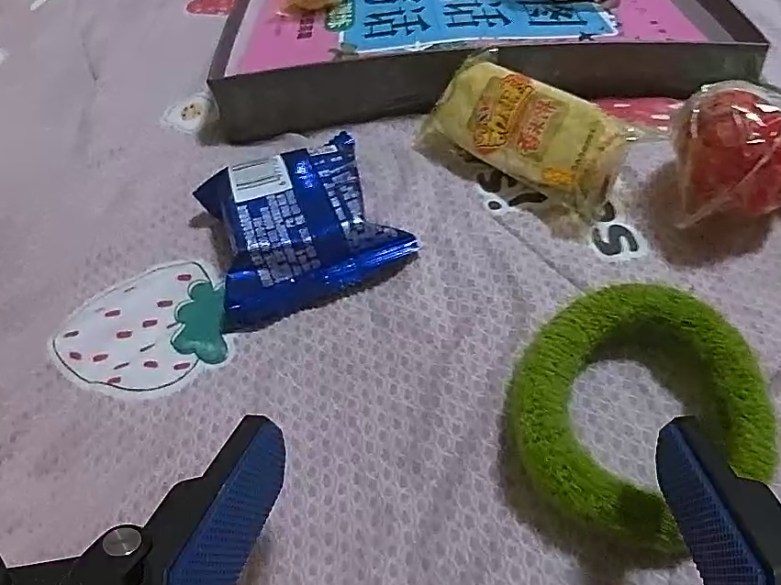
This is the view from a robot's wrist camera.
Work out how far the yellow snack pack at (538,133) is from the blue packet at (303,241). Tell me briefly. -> Roughly 0.098 m in a straight line.
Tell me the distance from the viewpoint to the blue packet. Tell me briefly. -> 0.183 m.
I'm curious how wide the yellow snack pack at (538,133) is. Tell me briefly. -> roughly 0.040 m
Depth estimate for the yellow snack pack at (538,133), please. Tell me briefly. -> Estimated at 0.216 m.
